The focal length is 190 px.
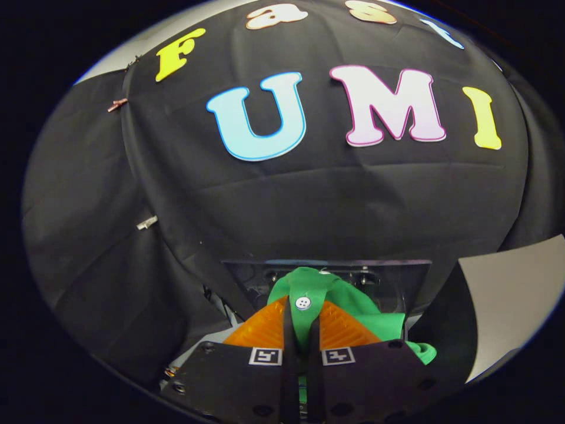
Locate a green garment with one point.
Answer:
(322, 288)

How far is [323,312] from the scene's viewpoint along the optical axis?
0.354 ft

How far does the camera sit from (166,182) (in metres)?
0.740

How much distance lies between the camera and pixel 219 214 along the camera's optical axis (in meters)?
0.758

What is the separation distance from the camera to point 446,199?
49.9 centimetres

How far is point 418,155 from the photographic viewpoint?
18.76 inches

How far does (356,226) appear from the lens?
0.637 meters

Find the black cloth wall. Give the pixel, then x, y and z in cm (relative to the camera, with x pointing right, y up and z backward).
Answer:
(305, 200), at (7.5, 4.5, -64.3)

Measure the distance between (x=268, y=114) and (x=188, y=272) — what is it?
36.04 inches

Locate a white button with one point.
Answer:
[303, 302]

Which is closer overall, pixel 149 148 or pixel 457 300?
pixel 457 300

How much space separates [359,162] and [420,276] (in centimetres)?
43.2

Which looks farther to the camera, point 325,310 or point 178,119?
point 178,119

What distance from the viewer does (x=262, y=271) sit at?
0.322 meters

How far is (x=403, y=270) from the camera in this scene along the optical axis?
230 mm

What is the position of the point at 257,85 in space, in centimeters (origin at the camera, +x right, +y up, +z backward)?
(-9.6, 46.6, -49.0)

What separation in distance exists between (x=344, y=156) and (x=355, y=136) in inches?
3.27

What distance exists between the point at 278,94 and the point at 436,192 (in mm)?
643

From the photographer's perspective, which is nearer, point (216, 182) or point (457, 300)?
point (457, 300)

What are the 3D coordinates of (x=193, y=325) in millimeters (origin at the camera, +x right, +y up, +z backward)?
(-590, -798, -910)
